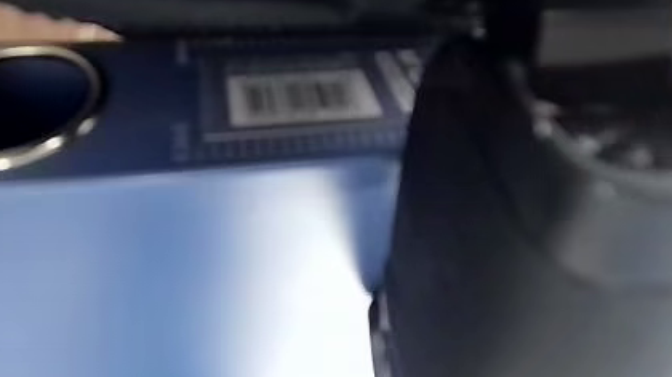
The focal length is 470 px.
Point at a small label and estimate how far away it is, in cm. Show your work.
Pixel: (333, 93)
Edge pixels: (228, 102), (373, 94)
Apparent size = √((373 - 228)² + (102 - 94)²) = 145 px
True size ≈ 1.8 cm
Distance from the camera = focal length · true size / apparent size = 470 · 1.8 / 145 = 5.8 cm
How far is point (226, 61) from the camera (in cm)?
6.2
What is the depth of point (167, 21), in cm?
5.5
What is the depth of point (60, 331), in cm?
6.3
